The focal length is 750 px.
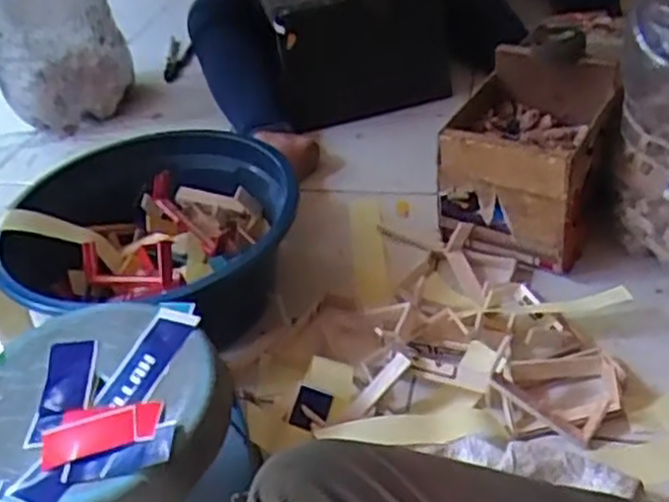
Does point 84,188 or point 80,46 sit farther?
point 80,46

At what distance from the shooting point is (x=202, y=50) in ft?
4.160

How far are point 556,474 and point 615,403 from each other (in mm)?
126

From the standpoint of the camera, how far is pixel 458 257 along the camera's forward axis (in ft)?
3.144

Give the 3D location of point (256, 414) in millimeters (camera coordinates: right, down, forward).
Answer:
(-79, 165, 763)

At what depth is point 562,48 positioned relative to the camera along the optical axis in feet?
2.988

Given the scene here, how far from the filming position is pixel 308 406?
0.753 metres

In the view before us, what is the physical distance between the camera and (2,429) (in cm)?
61.2

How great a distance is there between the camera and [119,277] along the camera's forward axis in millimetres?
865

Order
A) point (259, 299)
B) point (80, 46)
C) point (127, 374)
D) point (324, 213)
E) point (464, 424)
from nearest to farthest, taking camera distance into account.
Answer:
point (127, 374), point (464, 424), point (259, 299), point (324, 213), point (80, 46)

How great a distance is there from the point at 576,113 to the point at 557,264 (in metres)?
0.197

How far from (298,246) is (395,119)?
1.101ft

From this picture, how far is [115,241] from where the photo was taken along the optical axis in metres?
0.967

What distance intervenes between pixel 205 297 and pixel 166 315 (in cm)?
11.6

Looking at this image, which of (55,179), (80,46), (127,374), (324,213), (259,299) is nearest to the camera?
(127,374)

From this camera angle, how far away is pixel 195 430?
1.963ft

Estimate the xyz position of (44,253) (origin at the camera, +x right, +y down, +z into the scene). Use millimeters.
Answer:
(-348, 4, 902)

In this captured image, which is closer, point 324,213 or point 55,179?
point 55,179

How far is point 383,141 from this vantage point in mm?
1206

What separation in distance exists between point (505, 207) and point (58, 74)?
2.553ft

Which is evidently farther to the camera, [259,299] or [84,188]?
[84,188]

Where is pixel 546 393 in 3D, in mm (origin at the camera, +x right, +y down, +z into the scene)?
(220, 148, 786)

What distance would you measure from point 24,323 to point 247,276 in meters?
0.318
